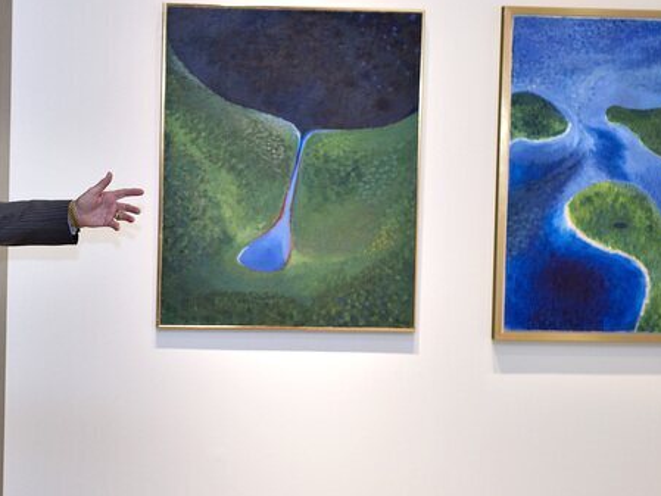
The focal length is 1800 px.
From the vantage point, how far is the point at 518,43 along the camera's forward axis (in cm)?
657

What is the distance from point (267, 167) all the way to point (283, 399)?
84cm

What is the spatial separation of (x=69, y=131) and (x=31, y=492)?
128cm

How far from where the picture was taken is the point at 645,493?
22.0 ft

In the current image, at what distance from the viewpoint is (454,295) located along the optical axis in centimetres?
658

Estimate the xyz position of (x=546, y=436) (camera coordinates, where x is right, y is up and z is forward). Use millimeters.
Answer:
(792, -692, 6645)

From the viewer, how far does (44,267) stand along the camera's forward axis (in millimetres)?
6304

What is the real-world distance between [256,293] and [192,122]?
0.65 metres

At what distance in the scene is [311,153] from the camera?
6441 millimetres

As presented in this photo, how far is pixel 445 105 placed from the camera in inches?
259

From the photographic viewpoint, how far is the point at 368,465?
6.53 m

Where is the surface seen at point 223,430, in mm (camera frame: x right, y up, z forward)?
(-385, -656, 6432)

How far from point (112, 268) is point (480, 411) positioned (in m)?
1.44

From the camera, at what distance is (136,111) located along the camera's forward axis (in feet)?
20.8

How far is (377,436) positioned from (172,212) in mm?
1105

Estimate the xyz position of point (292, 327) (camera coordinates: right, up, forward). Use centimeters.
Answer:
(-14, -28, 644)

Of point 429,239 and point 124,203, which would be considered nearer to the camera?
point 124,203

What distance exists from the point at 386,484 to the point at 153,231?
4.11ft

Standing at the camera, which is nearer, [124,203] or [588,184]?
[124,203]

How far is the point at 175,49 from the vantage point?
6.35 meters
